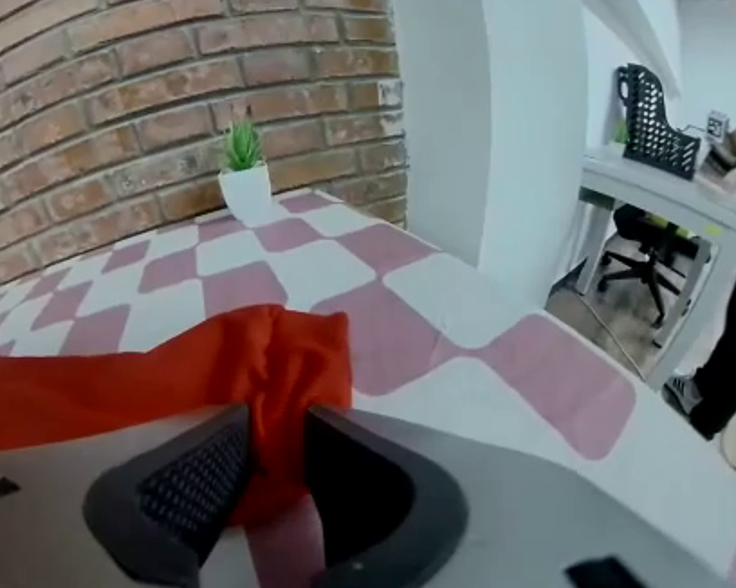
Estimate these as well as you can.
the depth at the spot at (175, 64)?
approximately 0.241 m
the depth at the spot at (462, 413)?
approximately 0.126 m
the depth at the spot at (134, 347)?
approximately 0.144 m
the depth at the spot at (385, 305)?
approximately 0.188 m
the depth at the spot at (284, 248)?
approximately 0.261 m
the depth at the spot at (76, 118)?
approximately 0.189 m
